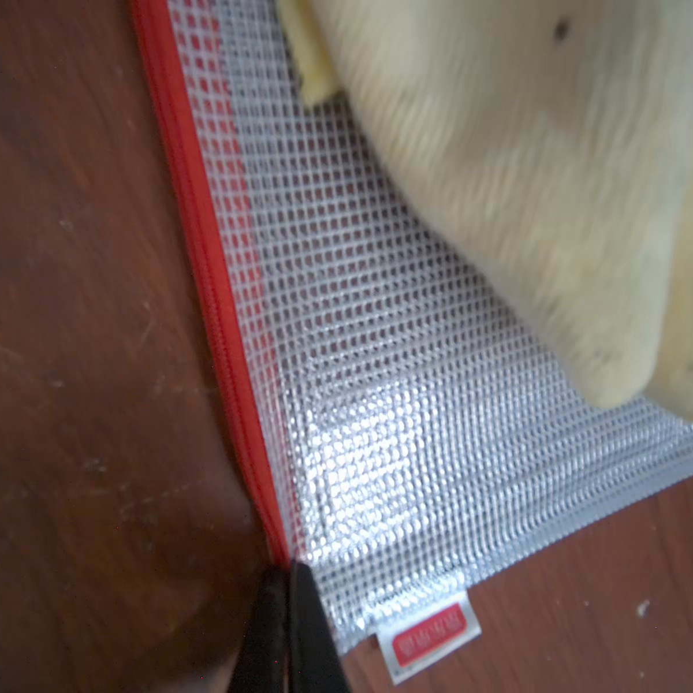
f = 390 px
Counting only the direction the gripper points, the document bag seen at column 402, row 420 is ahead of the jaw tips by 1.9 cm.
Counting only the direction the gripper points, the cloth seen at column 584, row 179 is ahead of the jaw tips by 0.6 cm.
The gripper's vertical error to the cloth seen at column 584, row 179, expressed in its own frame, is 8.3 cm up.
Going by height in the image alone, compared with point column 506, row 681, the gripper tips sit higher.
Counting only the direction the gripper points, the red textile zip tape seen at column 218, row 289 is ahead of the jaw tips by 1.6 cm.
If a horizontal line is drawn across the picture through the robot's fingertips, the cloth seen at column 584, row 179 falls above it.
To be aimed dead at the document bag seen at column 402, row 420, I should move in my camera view up.
